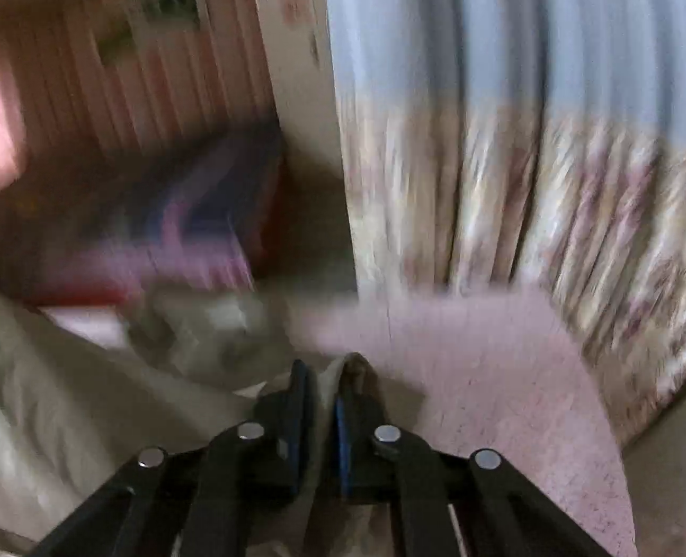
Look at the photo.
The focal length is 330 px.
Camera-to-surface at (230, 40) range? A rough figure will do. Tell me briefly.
It's roughly 2.2 m from the lens.
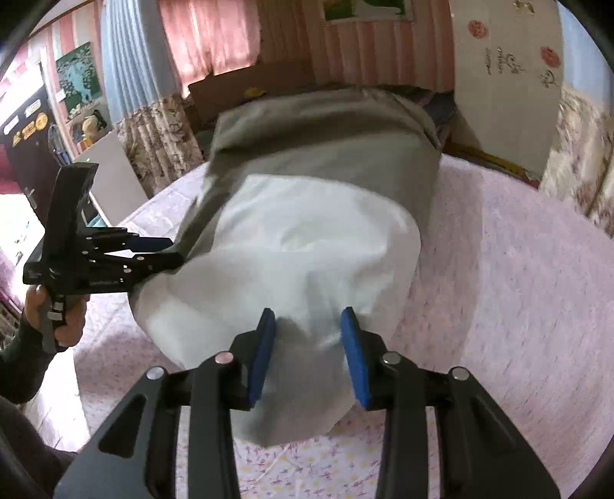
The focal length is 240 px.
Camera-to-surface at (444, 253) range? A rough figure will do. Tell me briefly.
It's roughly 0.2 m from the lens.
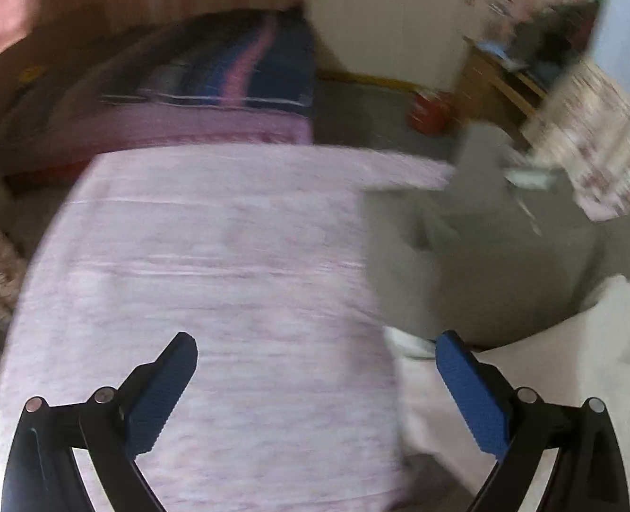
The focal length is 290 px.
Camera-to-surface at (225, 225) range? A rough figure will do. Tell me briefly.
It's roughly 0.3 m from the lens.
